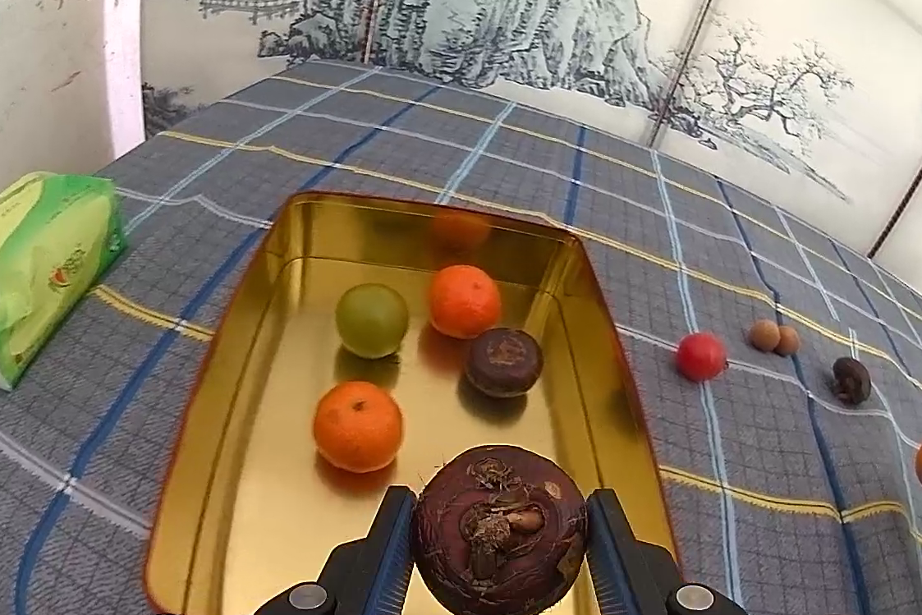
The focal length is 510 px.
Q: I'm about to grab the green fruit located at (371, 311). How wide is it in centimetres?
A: about 3.6 cm
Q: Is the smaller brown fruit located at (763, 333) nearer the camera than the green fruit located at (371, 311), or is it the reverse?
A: the green fruit
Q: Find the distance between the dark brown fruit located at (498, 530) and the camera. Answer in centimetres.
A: about 10.3 cm
